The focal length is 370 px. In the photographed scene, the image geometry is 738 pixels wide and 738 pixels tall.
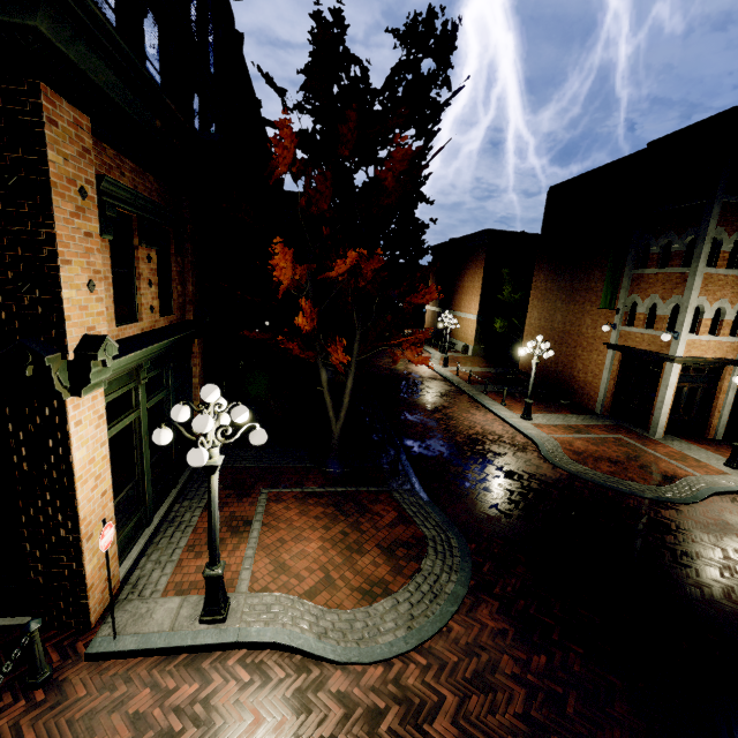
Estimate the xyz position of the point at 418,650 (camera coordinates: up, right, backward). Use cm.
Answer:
(-425, 74, -556)

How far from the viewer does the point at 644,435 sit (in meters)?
15.3

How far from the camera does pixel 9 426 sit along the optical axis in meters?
4.61

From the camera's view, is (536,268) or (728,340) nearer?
(728,340)

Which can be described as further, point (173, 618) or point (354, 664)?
point (173, 618)

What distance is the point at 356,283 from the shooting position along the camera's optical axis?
9242mm

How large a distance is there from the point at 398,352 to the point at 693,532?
8.48 meters

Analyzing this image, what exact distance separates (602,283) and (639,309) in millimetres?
2596

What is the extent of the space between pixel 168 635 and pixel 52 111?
687 cm

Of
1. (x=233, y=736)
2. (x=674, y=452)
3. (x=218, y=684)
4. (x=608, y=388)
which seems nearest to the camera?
(x=233, y=736)

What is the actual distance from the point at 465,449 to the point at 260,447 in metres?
6.94

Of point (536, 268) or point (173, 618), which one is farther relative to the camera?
point (536, 268)

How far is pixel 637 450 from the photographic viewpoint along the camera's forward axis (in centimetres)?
1363

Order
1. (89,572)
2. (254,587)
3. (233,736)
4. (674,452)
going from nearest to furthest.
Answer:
(233,736)
(89,572)
(254,587)
(674,452)

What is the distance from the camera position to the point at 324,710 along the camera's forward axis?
469 centimetres

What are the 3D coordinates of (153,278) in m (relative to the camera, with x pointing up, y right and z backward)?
(1.83, -4.34, -7.45)

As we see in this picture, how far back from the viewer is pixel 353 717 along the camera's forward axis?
4.64 meters

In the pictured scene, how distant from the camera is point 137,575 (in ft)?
20.9

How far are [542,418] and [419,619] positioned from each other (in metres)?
12.7

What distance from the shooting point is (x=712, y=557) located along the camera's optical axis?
8164mm

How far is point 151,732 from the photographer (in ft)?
14.2

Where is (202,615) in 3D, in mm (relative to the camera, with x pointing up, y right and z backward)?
(-3703, -2507, -5551)

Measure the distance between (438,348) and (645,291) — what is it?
1843 centimetres
